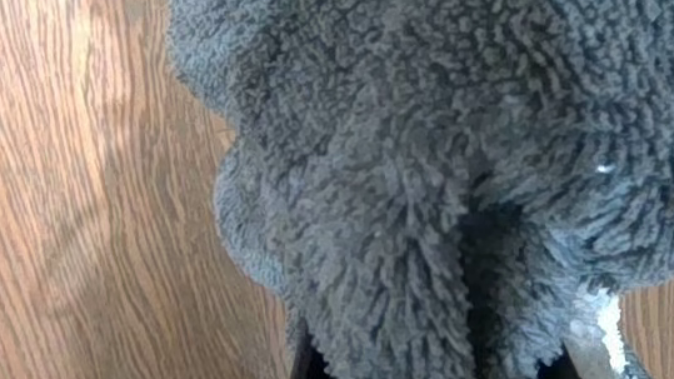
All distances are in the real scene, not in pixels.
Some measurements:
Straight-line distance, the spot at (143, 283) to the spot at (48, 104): 4.8 inches.
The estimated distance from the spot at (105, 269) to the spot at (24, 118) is 4.0 inches.
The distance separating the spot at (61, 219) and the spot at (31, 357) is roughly 4.0 inches.
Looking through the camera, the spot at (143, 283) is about 19.7 inches away.
